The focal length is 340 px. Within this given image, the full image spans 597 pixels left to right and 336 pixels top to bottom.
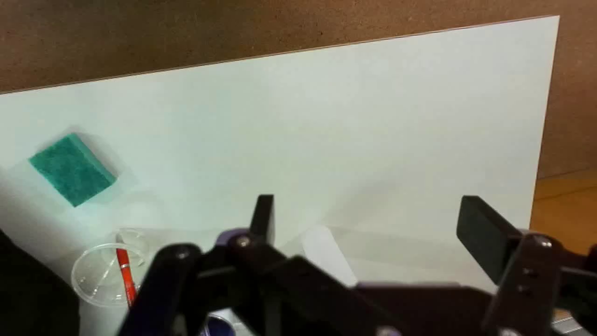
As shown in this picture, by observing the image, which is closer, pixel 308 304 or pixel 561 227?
pixel 308 304

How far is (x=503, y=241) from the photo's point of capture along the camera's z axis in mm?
126

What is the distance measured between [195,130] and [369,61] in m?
0.264

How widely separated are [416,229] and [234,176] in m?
0.343

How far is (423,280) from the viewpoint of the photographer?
0.673m

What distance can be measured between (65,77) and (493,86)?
1.206 metres

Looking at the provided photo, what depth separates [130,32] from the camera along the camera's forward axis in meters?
1.094

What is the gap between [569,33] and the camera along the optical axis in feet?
4.548

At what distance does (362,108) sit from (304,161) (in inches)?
4.64

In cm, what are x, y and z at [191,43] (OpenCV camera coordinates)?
(-36.1, -42.1, 114.0)

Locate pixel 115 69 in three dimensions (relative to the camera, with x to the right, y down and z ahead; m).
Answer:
(-0.603, -0.328, 1.119)

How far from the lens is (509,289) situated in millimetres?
86

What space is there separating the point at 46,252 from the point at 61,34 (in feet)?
2.842

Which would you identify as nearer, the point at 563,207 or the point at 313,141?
the point at 313,141

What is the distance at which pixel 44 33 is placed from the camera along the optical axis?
1.048 meters

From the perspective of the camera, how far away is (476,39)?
0.513 m

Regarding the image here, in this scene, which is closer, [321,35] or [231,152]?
[231,152]

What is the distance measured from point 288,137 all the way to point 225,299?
1.317ft

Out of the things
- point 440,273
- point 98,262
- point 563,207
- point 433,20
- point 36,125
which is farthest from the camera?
point 563,207

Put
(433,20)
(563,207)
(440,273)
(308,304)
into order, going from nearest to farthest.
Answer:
1. (308,304)
2. (440,273)
3. (433,20)
4. (563,207)

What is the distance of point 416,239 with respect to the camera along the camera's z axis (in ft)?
2.072

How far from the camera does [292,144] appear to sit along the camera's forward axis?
1.679 feet

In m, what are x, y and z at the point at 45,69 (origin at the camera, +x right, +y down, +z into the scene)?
(-0.802, -0.316, 1.080)
